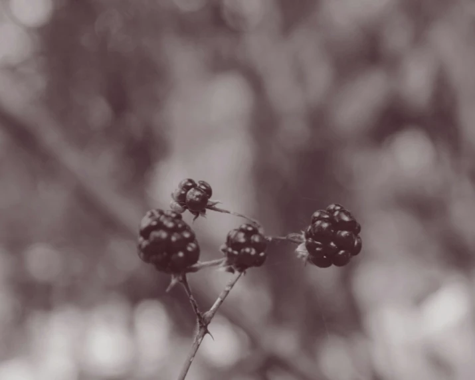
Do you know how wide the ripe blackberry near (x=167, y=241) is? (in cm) 1.5 cm
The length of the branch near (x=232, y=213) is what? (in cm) 1.5 cm
